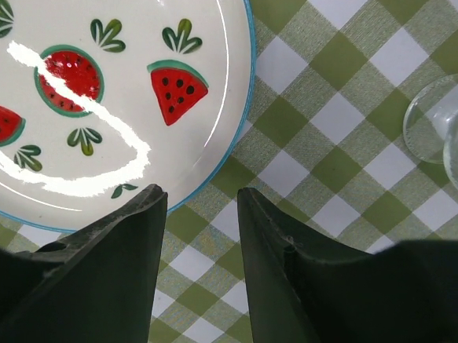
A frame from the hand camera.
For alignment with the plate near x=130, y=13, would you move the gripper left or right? left
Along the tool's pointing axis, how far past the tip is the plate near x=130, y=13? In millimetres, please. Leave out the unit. 80
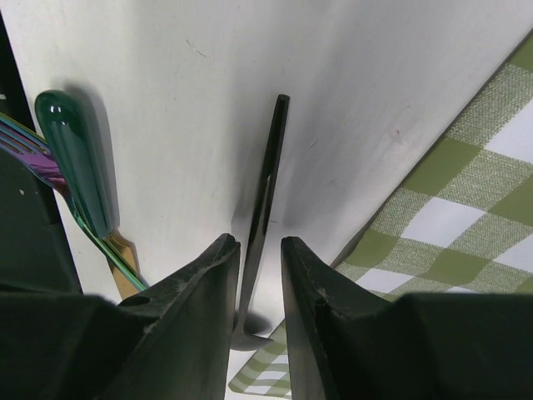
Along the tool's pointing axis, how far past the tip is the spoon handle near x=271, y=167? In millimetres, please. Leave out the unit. 5
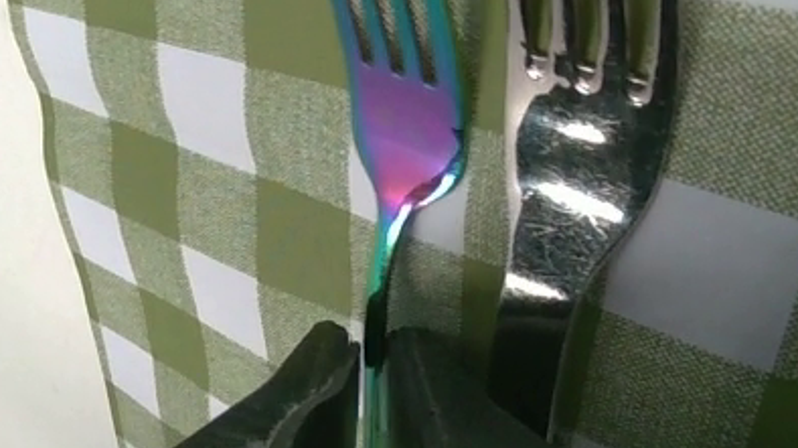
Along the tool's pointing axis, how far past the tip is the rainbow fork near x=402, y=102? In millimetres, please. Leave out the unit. 14
